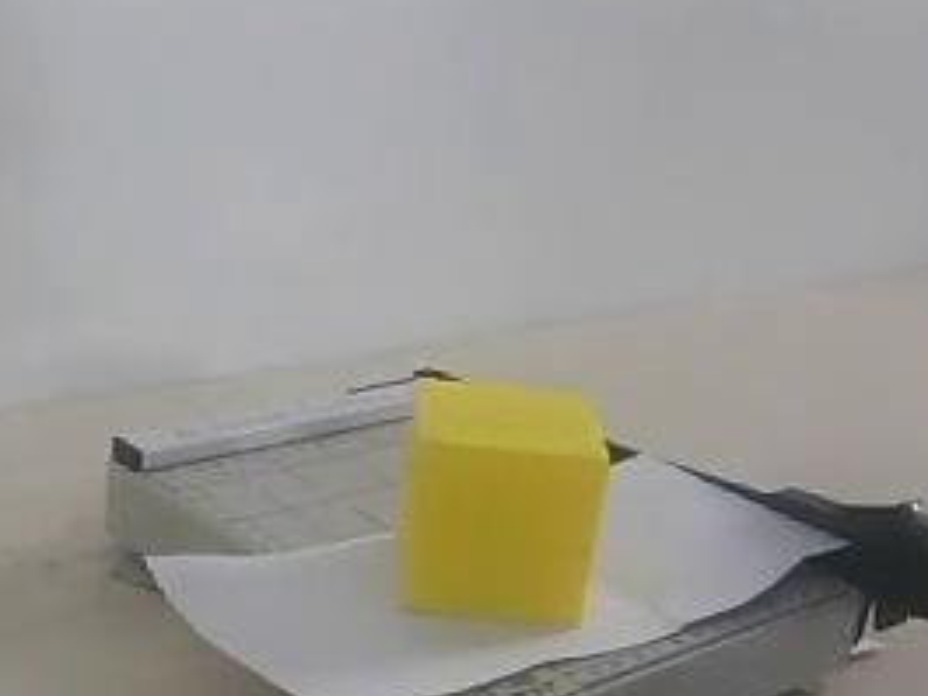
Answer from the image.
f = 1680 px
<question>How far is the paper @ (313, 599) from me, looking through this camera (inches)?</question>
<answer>21.7 in.</answer>
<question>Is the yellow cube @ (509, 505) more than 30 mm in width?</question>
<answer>yes</answer>
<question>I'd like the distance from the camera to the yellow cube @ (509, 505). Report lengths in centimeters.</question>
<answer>I'd estimate 53.7 cm.</answer>
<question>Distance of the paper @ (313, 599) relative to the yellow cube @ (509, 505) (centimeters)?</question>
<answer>Just about 7.2 cm.</answer>
